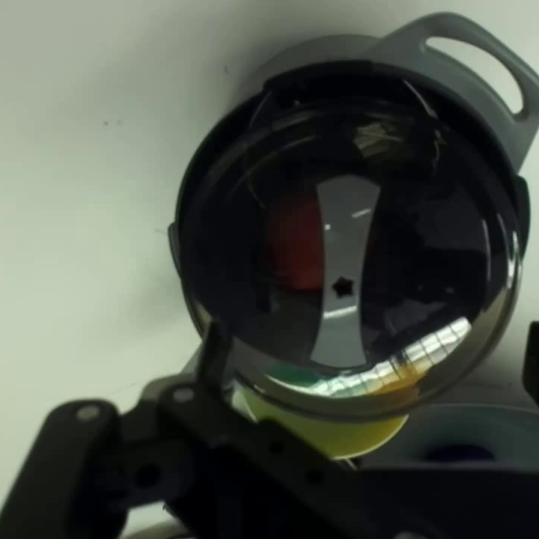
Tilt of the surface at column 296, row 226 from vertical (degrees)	85
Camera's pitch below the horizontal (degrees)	59
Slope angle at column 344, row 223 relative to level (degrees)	4
